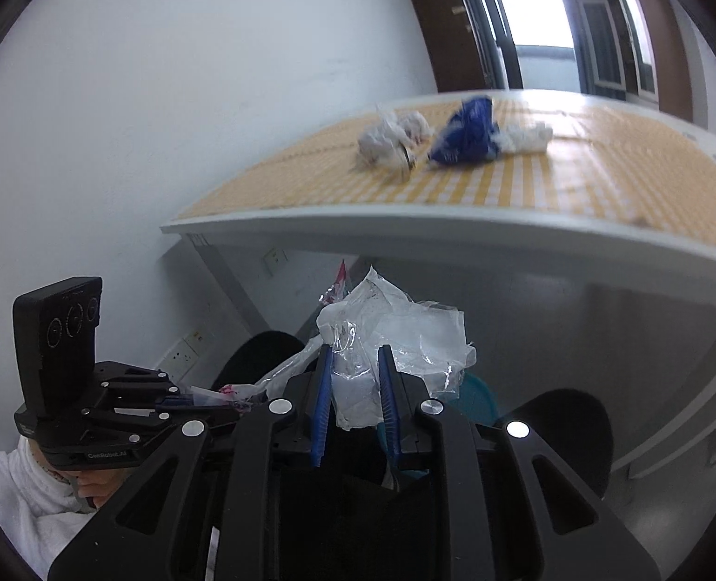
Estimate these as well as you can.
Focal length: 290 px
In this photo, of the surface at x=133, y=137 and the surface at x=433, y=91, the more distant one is the surface at x=433, y=91.
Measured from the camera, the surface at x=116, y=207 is 513 millimetres away.
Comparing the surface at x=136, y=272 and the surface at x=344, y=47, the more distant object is the surface at x=344, y=47.
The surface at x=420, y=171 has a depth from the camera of 297 millimetres.
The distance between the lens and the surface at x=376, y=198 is 269 millimetres.
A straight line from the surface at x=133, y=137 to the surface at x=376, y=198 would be 716 millimetres long.
